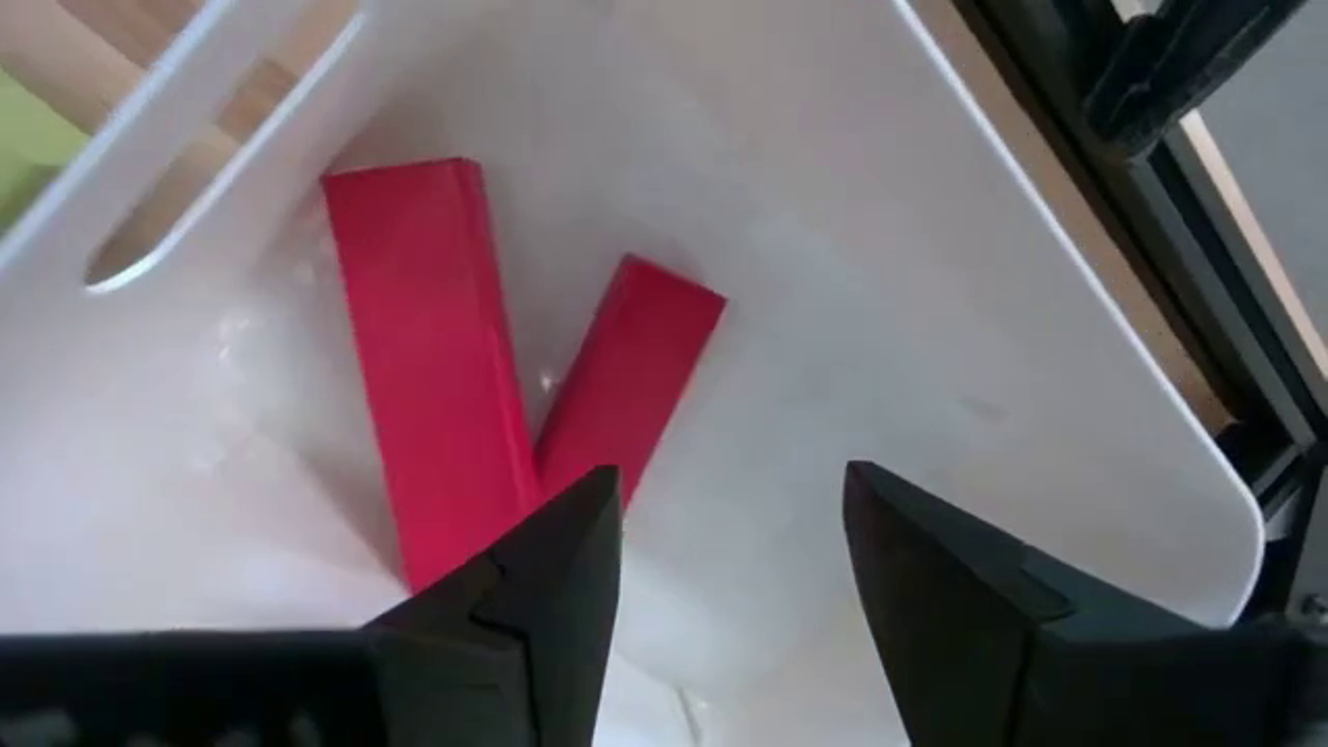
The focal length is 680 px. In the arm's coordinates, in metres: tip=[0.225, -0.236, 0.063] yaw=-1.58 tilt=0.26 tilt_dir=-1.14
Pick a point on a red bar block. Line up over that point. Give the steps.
Red bar block: pixel (407, 210)
Where the gripper would land: (659, 384)
Error right in the image ≈ -0.054 m
Error up in the image ≈ 0.044 m
Image right, in the arm's axes = (cos(yaw), sin(yaw)) = (cos(-1.58), sin(-1.58)) = (-0.009, -1.000)
Image up, in the arm's axes = (-sin(yaw), cos(yaw)) = (1.000, -0.009)
Move = error right × image right + error up × image up = -0.054 × (-0.009, -1.000) + 0.044 × (1.000, -0.009) = (0.044, 0.054) m
Goal = tip + move = (0.225, -0.236) + (0.044, 0.054) = (0.269, -0.182) m
Length of the move = √(0.044² + 0.054²) = 0.070 m
Lined up to begin with (within 0.02 m)? 0.070 ≥ 0.02, so no
